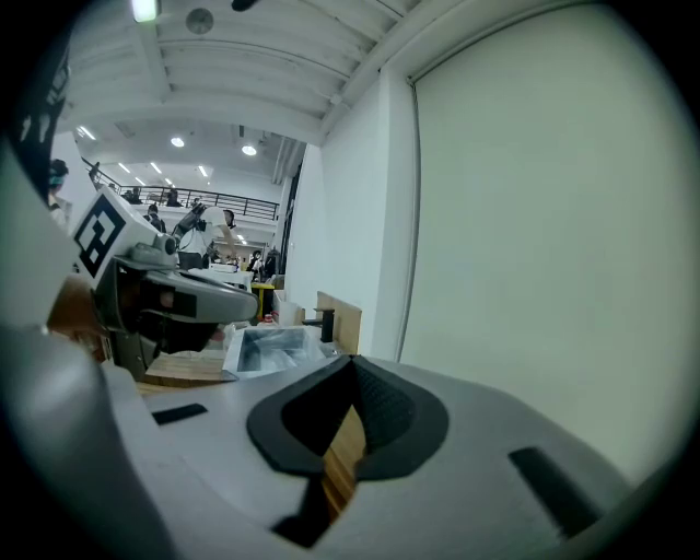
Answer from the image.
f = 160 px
Q1. Checking: how far is the spot at pixel (308,182) from my camera right now?
A1. 6.7 ft.

Q2. How far from the camera would you say the spot at pixel (264,267) is?
A2. 15.7 ft.

Q3. Who's farther from the camera here, the spot at pixel (365,272) or the spot at pixel (335,198)?
A3. The spot at pixel (335,198).

Q4. How far is the spot at pixel (211,178) to the spot at pixel (335,198)?
A4. 24.9 ft.

Q5. In terms of distance from the camera, by what margin does the spot at pixel (211,178) exceed the spot at pixel (325,127)?
A5. 11.5 ft.

Q6. Quick one: depth of the spot at pixel (328,129)?
A6. 5.1 ft.

